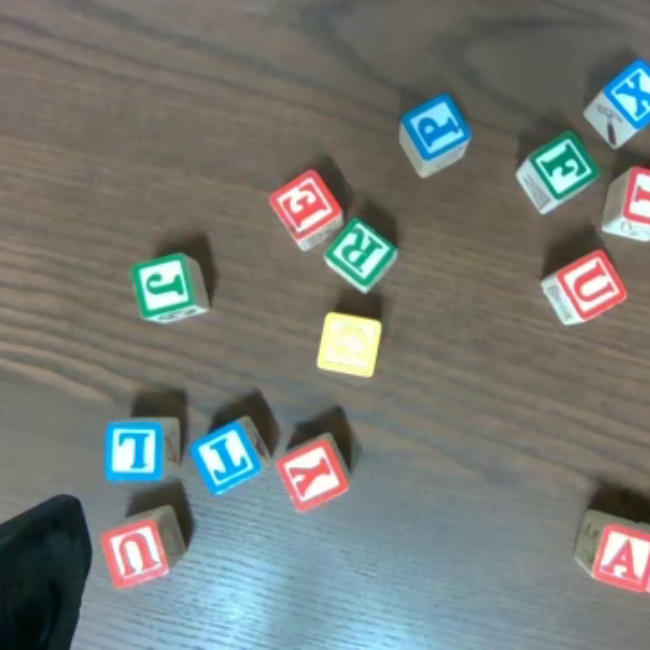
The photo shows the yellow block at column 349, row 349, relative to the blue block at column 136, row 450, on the right.
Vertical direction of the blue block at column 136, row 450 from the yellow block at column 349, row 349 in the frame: down
